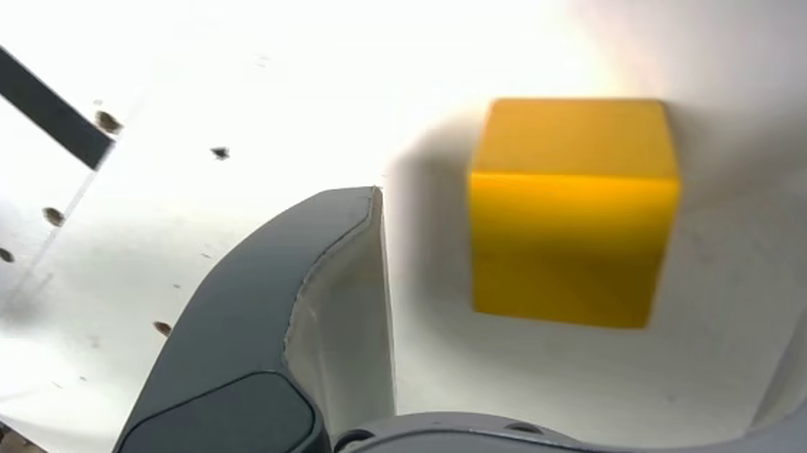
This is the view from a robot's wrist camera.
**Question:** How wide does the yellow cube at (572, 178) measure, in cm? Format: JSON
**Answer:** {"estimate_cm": 3.9}

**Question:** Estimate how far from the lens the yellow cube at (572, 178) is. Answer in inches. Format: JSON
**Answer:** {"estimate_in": 4.2}

